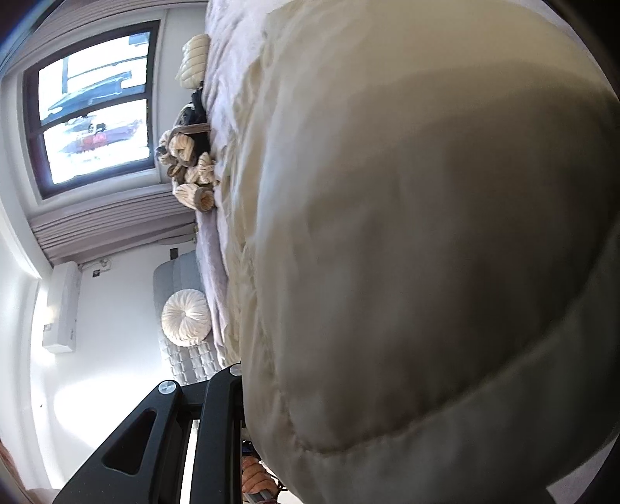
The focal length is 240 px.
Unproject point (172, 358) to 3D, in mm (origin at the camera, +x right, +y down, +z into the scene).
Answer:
(-846, 614, 1323)

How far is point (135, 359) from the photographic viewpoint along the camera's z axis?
1456 millimetres

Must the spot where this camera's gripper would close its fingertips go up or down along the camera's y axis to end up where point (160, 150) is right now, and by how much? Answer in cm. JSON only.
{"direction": "up", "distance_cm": 58.1}

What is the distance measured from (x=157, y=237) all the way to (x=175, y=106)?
1.281 m

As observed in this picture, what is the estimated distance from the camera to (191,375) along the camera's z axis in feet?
4.112

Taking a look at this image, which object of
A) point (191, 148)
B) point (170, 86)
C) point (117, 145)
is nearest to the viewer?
point (191, 148)

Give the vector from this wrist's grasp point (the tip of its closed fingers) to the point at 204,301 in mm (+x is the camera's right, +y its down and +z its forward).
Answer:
(-608, 193, 1281)

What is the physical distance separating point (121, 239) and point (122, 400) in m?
1.460

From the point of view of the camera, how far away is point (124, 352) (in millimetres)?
1451

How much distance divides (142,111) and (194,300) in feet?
5.524

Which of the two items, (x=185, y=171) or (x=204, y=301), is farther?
(x=204, y=301)

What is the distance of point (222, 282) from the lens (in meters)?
0.919

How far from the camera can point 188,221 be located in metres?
2.174

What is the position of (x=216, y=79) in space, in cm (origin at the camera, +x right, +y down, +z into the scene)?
(-25.5, -55.6, 52.9)

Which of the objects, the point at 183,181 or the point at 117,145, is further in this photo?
the point at 117,145

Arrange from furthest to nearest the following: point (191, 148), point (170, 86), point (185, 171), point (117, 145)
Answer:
point (117, 145) → point (170, 86) → point (185, 171) → point (191, 148)

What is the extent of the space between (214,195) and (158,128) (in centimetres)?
124.5

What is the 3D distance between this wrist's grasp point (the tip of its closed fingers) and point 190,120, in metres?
1.000

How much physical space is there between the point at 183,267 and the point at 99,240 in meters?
0.997

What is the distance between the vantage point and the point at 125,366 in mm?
1391

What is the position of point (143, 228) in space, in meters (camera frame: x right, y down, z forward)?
(-1.501, -0.341, 1.910)

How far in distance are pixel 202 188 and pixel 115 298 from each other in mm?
1618

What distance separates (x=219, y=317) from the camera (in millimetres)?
1109

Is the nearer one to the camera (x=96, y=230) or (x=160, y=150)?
(x=160, y=150)

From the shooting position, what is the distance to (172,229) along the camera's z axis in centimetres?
214.2

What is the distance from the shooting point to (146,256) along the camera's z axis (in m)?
2.027
